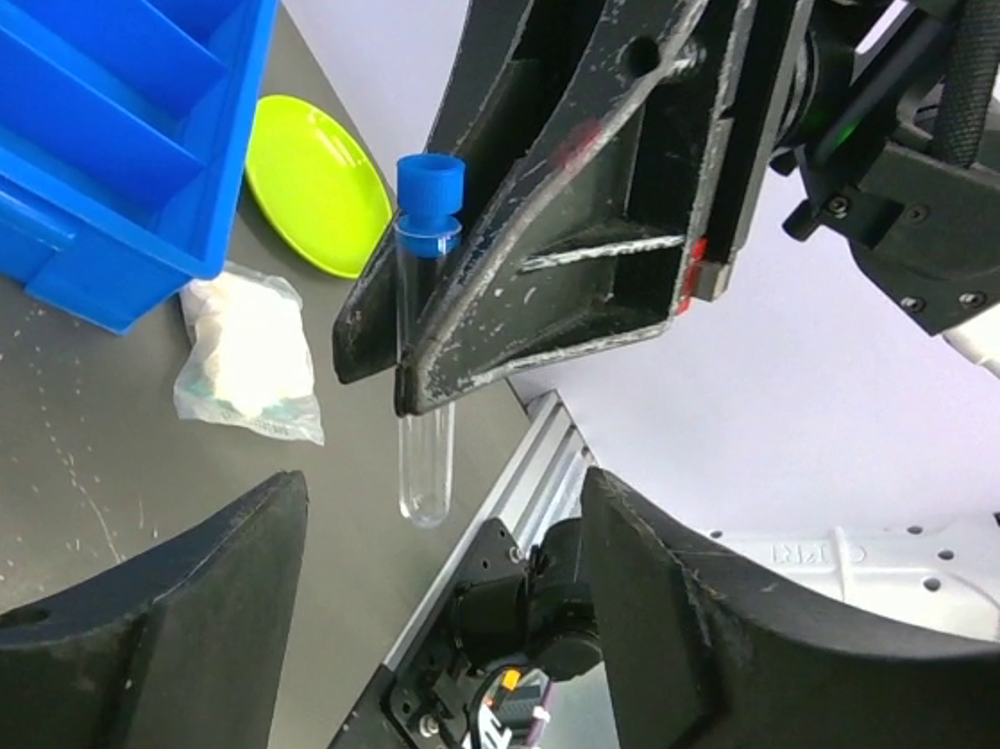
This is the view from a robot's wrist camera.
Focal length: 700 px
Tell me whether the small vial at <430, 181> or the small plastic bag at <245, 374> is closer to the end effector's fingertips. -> The small vial.
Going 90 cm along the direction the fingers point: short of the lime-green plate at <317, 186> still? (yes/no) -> No.
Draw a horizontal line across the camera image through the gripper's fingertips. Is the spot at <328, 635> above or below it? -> Below.
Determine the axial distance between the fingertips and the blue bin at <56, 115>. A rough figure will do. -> 25 cm.
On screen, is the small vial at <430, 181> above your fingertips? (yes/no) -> Yes.
